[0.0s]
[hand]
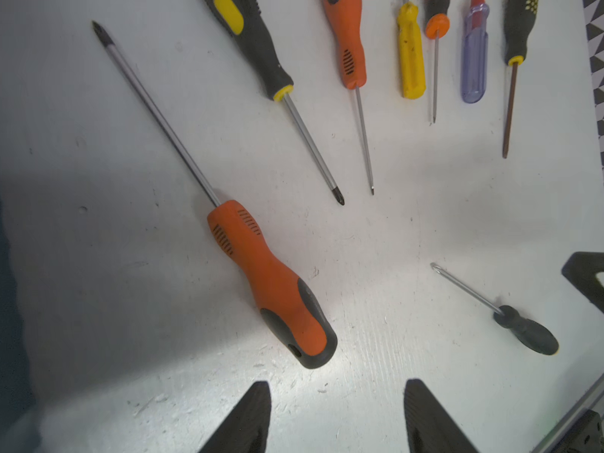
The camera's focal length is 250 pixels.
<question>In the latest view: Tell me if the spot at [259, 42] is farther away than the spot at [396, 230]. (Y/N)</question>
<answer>N</answer>
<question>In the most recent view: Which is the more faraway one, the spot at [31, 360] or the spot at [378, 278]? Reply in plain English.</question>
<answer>The spot at [378, 278] is the farther one.</answer>
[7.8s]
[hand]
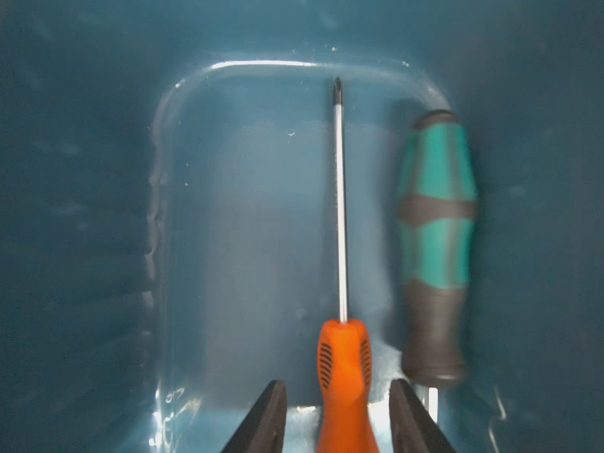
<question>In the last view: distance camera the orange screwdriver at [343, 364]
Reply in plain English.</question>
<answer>That's 9.2 cm.</answer>
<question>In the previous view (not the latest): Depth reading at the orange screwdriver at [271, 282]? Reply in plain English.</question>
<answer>The orange screwdriver at [271, 282] sits about 14.5 cm away.</answer>
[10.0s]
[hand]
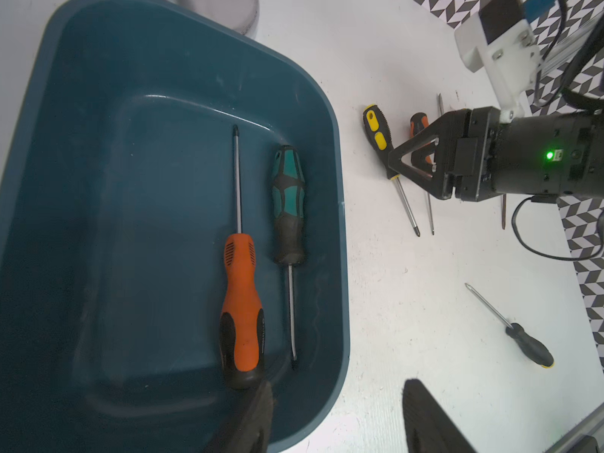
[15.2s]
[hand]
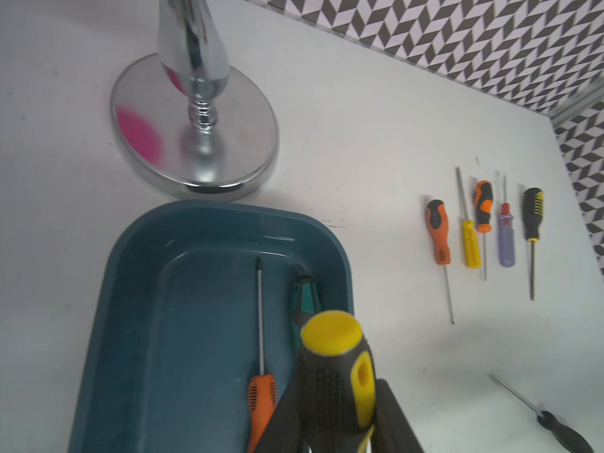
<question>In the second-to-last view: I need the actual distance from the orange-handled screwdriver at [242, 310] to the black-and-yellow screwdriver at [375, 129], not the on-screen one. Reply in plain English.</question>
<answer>Approximately 24.3 cm.</answer>
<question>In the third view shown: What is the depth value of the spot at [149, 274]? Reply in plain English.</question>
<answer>It's roughly 18.7 cm from the lens.</answer>
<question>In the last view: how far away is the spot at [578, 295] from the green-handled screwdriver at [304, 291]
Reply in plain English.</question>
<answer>It's about 55.4 cm.</answer>
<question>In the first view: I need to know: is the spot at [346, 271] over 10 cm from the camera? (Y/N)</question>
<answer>Y</answer>
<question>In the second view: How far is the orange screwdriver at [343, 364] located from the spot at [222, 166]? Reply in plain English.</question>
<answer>Around 9.7 cm, point to point.</answer>
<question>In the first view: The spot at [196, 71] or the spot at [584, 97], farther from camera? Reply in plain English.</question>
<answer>The spot at [584, 97] is deeper.</answer>
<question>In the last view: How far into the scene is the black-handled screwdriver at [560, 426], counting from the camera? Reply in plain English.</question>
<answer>I'd estimate 29.4 cm.</answer>
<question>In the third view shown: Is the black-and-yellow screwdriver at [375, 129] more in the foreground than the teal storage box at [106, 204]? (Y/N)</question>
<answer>N</answer>
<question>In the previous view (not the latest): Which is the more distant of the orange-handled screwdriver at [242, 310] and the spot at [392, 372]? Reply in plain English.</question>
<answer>Looks like the spot at [392, 372].</answer>
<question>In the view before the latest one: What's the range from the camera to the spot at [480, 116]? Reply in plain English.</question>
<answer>I'd say 18.8 cm.</answer>
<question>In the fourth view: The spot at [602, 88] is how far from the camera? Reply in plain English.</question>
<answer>Depth: 52.6 cm.</answer>
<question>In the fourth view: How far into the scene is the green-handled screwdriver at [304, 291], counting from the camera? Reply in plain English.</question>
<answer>Depth: 22.8 cm.</answer>
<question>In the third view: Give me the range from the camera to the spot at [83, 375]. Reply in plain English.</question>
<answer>I'd say 15.5 cm.</answer>
